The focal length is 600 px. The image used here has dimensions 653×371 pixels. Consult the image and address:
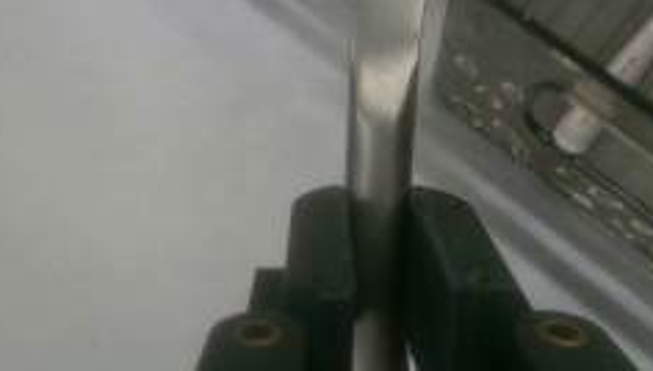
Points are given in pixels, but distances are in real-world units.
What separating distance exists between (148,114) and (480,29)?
0.12 metres

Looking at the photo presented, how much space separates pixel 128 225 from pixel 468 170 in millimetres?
119

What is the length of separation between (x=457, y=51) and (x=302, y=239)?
107 millimetres

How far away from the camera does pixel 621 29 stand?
0.692 ft

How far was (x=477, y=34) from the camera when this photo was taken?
0.497ft

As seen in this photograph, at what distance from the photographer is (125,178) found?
0.701 feet

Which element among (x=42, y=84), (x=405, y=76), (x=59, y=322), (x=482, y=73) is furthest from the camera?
(x=42, y=84)

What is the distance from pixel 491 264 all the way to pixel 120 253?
0.16 metres

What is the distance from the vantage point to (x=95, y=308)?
0.20 m

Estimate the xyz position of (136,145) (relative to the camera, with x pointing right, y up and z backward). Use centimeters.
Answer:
(-6.8, 1.4, -21.6)

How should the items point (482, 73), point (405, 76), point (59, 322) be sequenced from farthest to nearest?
point (59, 322)
point (482, 73)
point (405, 76)

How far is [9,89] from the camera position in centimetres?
22.5

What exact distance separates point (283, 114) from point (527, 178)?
87mm

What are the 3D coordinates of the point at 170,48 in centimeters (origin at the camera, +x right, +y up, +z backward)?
(-5.8, 5.1, -22.4)

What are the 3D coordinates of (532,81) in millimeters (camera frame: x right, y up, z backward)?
(52, 26, -152)

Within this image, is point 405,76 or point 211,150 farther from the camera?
point 211,150

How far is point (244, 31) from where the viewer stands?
224 millimetres

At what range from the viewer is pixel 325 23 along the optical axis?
8.75 inches

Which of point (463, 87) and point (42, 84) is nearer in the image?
point (463, 87)

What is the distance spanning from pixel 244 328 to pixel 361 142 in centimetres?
3.2

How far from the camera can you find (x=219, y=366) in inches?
2.38

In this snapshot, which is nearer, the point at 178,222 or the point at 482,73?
the point at 482,73

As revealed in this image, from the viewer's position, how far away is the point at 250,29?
0.22 meters
